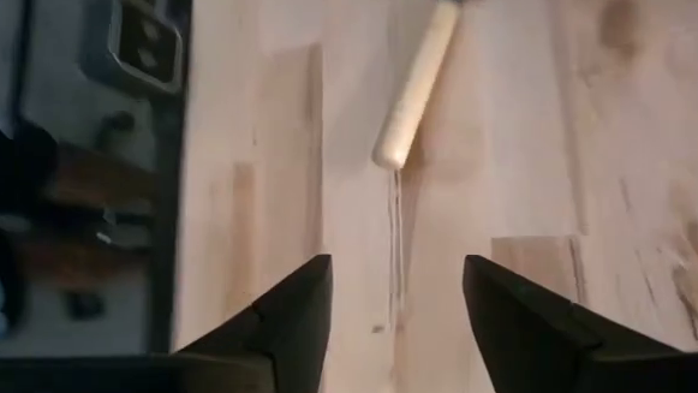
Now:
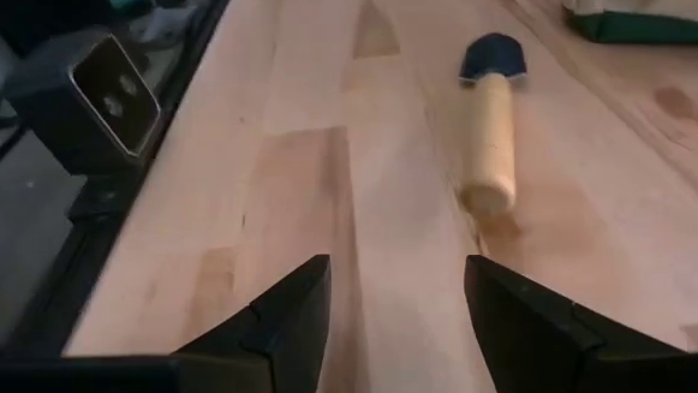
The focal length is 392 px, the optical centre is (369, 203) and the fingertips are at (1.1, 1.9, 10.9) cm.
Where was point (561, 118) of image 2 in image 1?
[501, 42]
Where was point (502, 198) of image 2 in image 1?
[395, 167]
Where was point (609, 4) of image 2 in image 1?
out of view
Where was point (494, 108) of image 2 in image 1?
[421, 59]
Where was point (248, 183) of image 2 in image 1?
[253, 105]
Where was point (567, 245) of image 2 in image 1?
[453, 176]
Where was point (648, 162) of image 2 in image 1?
[548, 102]
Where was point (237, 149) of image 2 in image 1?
[243, 68]
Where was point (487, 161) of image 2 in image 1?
[387, 139]
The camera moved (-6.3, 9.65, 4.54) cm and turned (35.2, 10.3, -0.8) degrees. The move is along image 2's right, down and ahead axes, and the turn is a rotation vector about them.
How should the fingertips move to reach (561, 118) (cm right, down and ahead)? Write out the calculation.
Match in image 1: (501, 42)
Lens distortion: small
Without the rotation = (501, 42) rotated by (-35.2, -10.3, 0.8) degrees = (420, 296)
Disparity in y = 296 - 118 = 178 px
Pixels from centre = 296 - 203 = 93 px
Depth = (focal length · move down - pixels from centre · move ahead) / disparity = (392 · 9.65 - 93 · 4.54) / 178 = (3782.8 - 422.22) / 178 = 3360.58 / 178 = 18.9 cm
Right of the camera = (x - centre x) · depth / focal length = (561 - 369) · 18.9 / 392 = 9.3 cm
Down from the camera = (y - centre y) · depth / focal length = (118 - 203) · 18.9 / 392 = -4.1 cm
Offset = (right, down, depth) - fingertips = (9.3, -4.1, 18.9) - (1.1, 1.9, 10.9) = (8.2, -6.0, 8.0) cm
Between the fingers? no
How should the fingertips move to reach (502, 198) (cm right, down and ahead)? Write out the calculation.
Match in image 1: (395, 167)
Lens distortion: small
Without the rotation = (395, 167) rotated by (-35.2, -10.3, 0.8) degrees = (319, 430)
Disparity in y = 430 - 198 = 232 px
Pixels from centre = 430 - 203 = 227 px
Depth = (focal length · move down - pixels from centre · move ahead) / disparity = (392 · 9.65 - 227 · 4.54) / 232 = (3782.8 - 1030.58) / 232 = 2752.22 / 232 = 11.9 cm
Right of the camera = (x - centre x) · depth / focal length = (502 - 369) · 11.9 / 392 = 4.0 cm
Down from the camera = (y - centre y) · depth / focal length = (198 - 203) · 11.9 / 392 = -0.2 cm
Offset = (right, down, depth) - fingertips = (4.0, -0.2, 11.9) - (1.1, 1.9, 10.9) = (2.9, -2.1, 1.0) cm
Between the fingers? no
